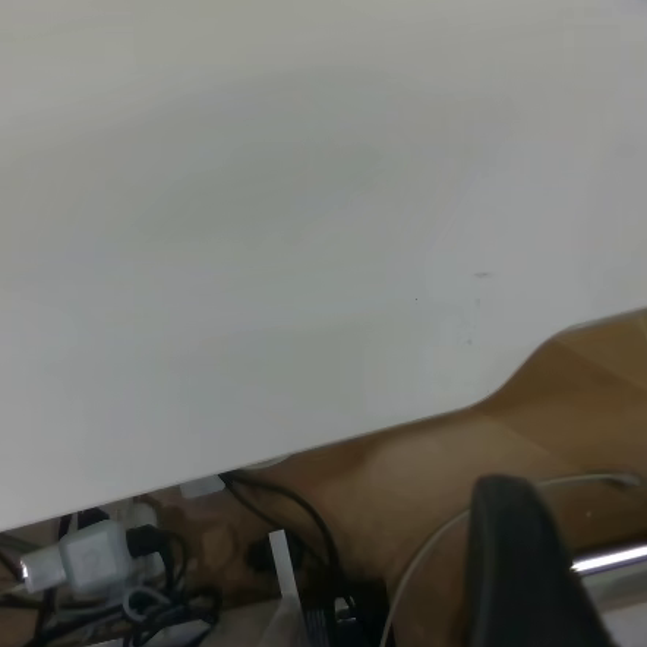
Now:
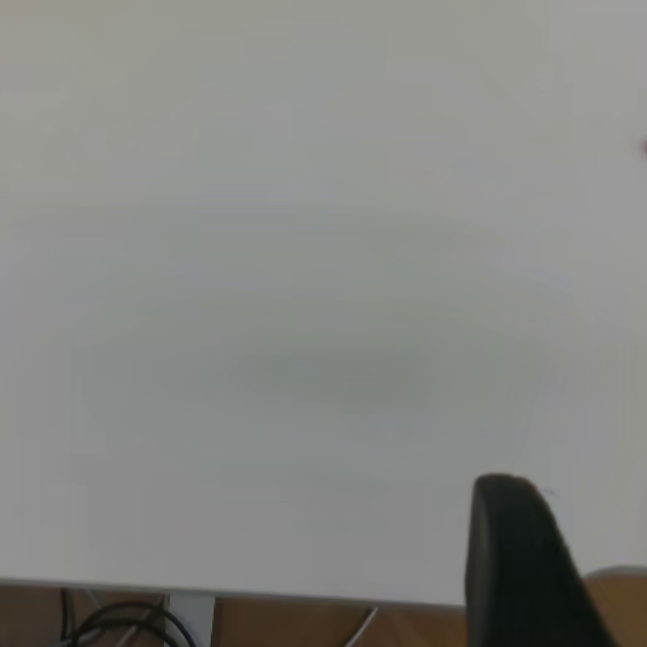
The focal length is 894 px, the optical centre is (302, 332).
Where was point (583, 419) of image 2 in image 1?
[498, 184]
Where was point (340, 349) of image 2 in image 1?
[223, 189]
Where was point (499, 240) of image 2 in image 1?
[360, 2]
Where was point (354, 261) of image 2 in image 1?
[208, 79]
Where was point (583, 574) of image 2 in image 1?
[535, 349]
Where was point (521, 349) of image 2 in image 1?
[416, 125]
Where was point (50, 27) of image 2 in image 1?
out of view
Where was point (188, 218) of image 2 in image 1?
[5, 87]
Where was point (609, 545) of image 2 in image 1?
[553, 309]
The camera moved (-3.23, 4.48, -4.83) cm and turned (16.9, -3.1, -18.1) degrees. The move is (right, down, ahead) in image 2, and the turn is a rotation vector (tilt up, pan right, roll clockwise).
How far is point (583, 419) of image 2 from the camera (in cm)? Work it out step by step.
Same point in image 1: (498, 184)
Lens distortion: small
Corrected for the turn = (498, 184) rotated by (-16.9, 3.1, 18.1) degrees = (545, 523)
Parallax in y = 523 - 419 = 104 px
Pixels from centre = 523 - 332 = 191 px
Depth = (focal length · move down - pixels from centre · move ahead) / parallax = (894 · 4.48 - 191 · (-4.83)) / 104 = (4005.12 - (-922.53)) / 104 = 4927.65 / 104 = 47.4 cm
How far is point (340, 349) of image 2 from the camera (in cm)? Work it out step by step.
Same point in image 1: (223, 189)
Lens distortion: small
Corrected for the turn = (223, 189) rotated by (-16.9, 3.1, 18.1) degrees = (278, 441)
Parallax in y = 441 - 349 = 92 px
Pixels from centre = 441 - 332 = 109 px
Depth = (focal length · move down - pixels from centre · move ahead) / parallax = (894 · 4.48 - 109 · (-4.83)) / 92 = (4005.12 - (-526.47)) / 92 = 4531.59 / 92 = 49.3 cm
